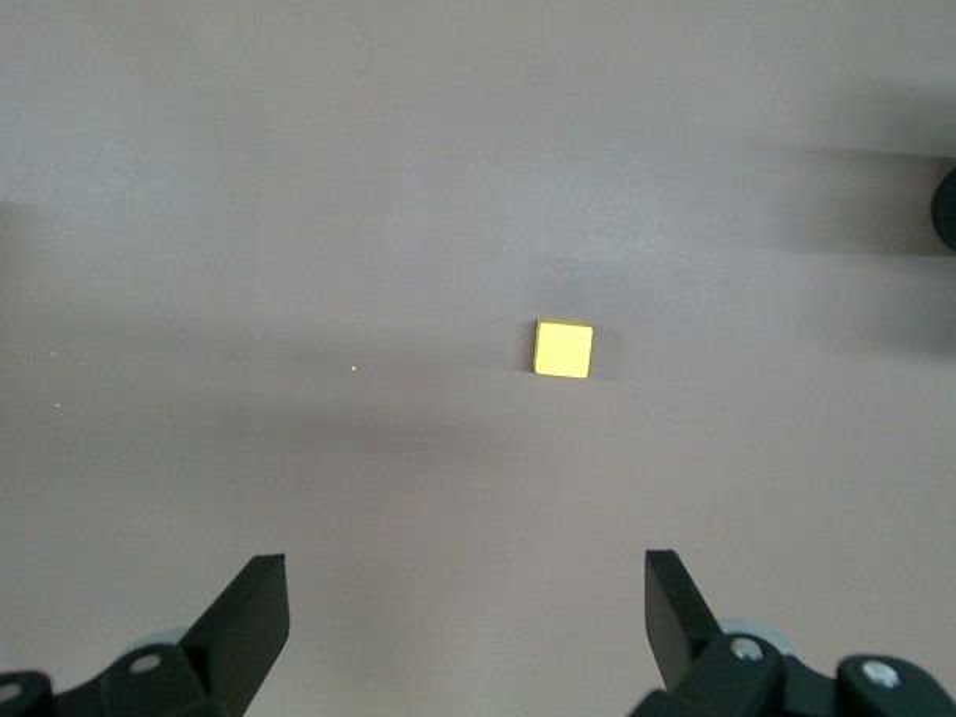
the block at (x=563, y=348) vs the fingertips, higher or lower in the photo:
Higher
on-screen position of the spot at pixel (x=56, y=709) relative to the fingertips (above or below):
Below
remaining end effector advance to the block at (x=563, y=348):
41.5cm
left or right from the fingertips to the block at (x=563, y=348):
Right
